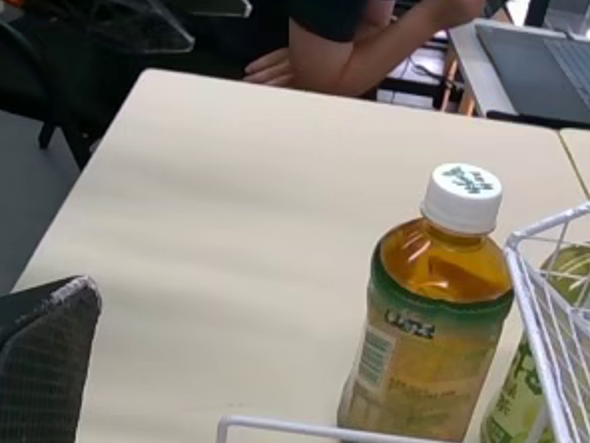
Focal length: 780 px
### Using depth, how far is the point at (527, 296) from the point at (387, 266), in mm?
124

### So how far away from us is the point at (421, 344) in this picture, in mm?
344

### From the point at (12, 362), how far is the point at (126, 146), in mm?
551

